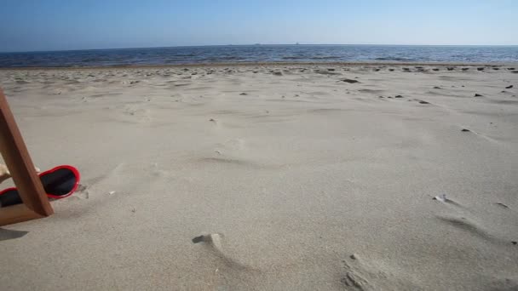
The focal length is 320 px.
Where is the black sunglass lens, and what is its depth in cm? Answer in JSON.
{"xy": [59, 182], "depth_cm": 46.8}
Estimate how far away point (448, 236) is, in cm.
37.5
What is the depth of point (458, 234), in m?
0.378
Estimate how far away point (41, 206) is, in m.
0.402
